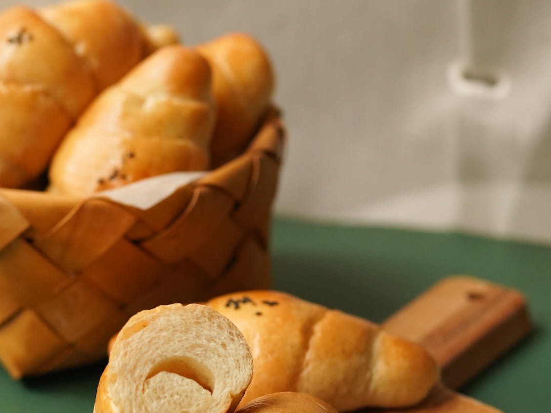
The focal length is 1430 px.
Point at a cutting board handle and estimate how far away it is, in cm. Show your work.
Location: (463, 324)
Endpoints: (385, 328), (529, 319)
Span in the image = sqrt((529 - 385)^2 + (328 - 319)^2) = 144 px
Real span: about 7.0 cm
Depth = focal length * real span / span in the image = 1430 * 7.0 / 144 = 69.5 cm
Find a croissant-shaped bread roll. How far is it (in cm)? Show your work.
Location: (327, 353)
Endpoints: (207, 302), (430, 388)
Span in the image = sqrt((430 - 207)^2 + (388 - 302)^2) = 239 px
Real span: about 10.0 cm
Depth = focal length * real span / span in the image = 1430 * 10.0 / 239 = 59.8 cm
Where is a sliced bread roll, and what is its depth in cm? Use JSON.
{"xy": [162, 394], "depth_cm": 52.2}
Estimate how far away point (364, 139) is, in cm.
88.8
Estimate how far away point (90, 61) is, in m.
0.67
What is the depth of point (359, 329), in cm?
60.9
